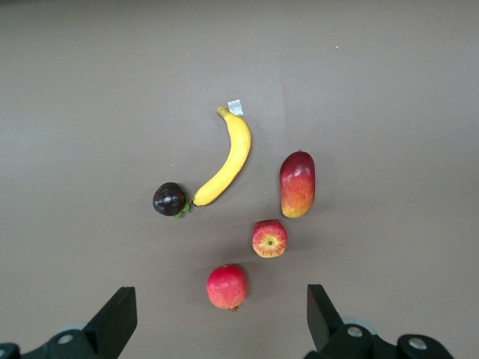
1. Is the small red fruit at pixel (227, 287) wider than 100 millimeters in width?
no
2. Up or down: where is the banana in the image relative to the small red fruit at pixel (227, 287)?
up
